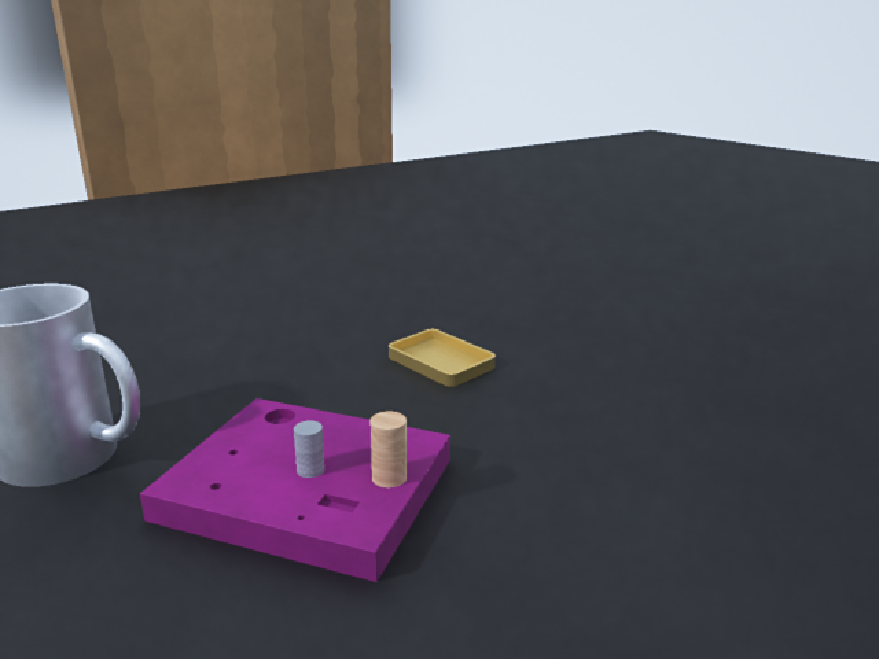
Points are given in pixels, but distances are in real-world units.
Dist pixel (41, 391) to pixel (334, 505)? 7.3 in
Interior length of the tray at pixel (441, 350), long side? 2.9 in
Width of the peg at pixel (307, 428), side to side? 0.6 in
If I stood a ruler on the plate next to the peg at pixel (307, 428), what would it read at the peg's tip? 1.1 in
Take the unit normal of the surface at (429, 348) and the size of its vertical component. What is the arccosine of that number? 1°
